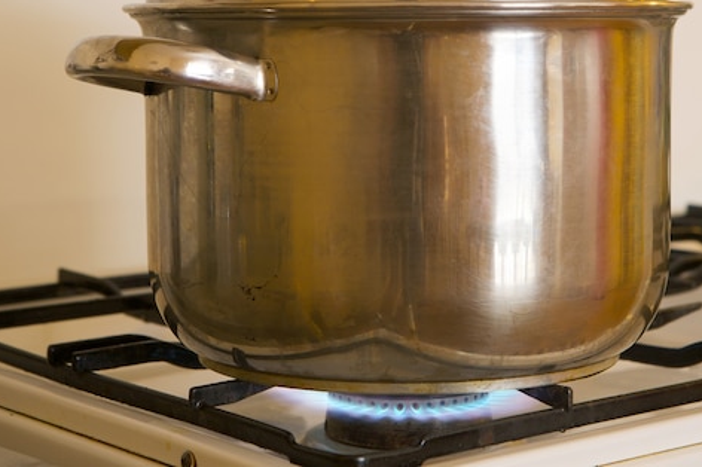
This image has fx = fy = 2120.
From the camera, how far is the pot handle (cm)? 91.0 cm
how far is the pot handle seen at (170,67) from the burner cap seen at (399,418) in real life
Use cm. 19.8 cm
Find the distance between the stainless steel pot seen at (402,158) and the point at (351,92). Use cm. 3.6 cm
What's the depth of the stainless steel pot in this frame (cm)? 92.1 cm
depth of the burner cap seen at (399,418)
Use cm. 97.5 cm
Guess how far the point at (382,234) is from the lens. Use cm. 92.4 cm
How far from the camera would you say the point at (246,6) is (cm)? 92.4 cm
